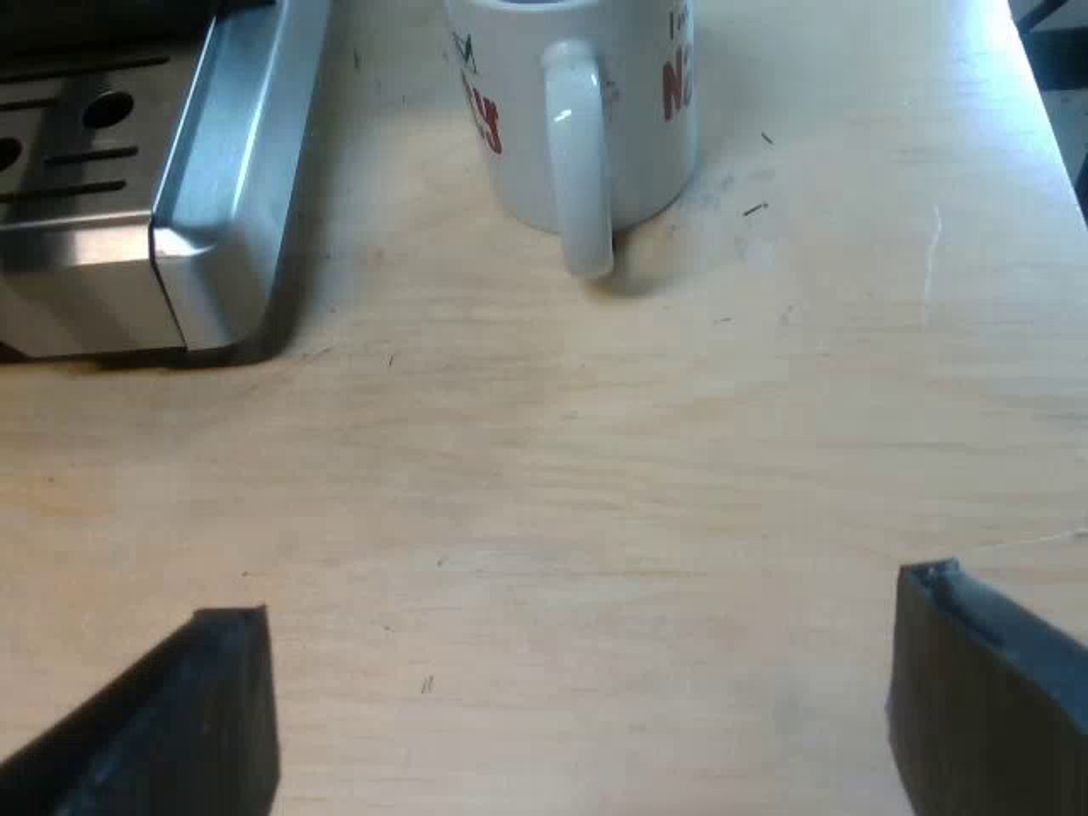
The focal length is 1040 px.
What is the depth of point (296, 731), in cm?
28.9
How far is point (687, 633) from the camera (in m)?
0.290
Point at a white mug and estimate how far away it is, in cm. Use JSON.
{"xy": [570, 111], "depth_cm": 30.1}
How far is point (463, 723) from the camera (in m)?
0.284
